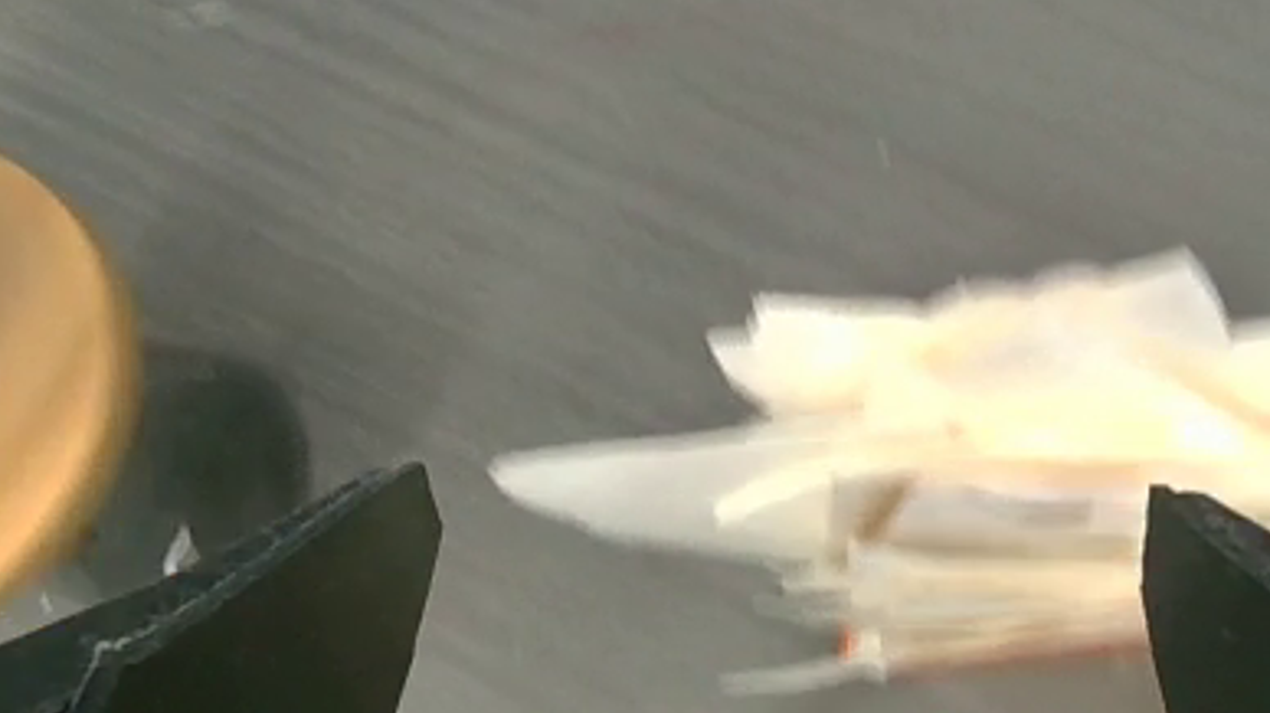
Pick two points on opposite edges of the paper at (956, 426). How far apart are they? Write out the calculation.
Physical span ≈ 8.5 cm
Opposite edges: (941, 295), (984, 662)
Apparent span = √((984 − 941)² + (662 − 295)²) = 370 px
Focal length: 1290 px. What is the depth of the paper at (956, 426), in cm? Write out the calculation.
Distance = focal length × physical span / apparent span = 1290 × 8.5 / 370 = 29.6 cm
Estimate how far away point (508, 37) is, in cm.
45.3
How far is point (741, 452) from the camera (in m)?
0.309
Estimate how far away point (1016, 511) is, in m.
0.275
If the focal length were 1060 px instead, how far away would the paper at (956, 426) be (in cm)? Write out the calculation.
Distance = focal length × physical span / apparent span = 1060 × 8.5 / 370 = 24.4 cm
